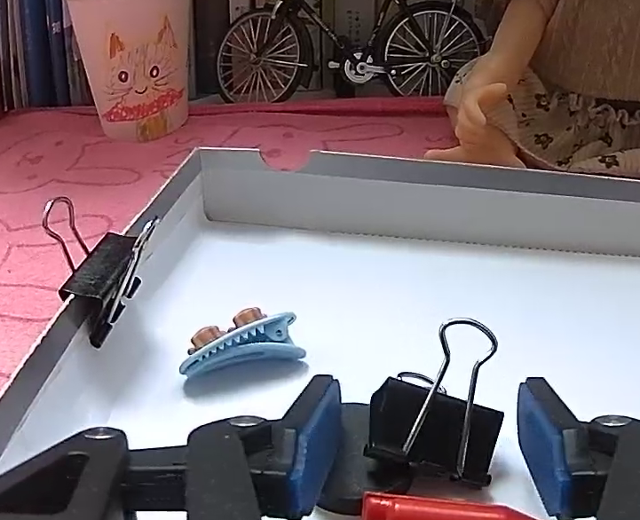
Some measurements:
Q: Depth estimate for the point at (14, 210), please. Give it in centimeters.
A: 30.3 centimeters.
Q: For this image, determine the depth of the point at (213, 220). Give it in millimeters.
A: 282 millimeters.
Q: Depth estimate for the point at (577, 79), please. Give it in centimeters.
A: 32.1 centimeters.
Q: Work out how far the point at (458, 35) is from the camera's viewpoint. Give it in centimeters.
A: 38.9 centimeters.
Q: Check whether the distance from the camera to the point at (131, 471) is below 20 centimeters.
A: Yes.
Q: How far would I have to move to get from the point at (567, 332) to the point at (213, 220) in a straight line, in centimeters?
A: 15.2 centimeters.
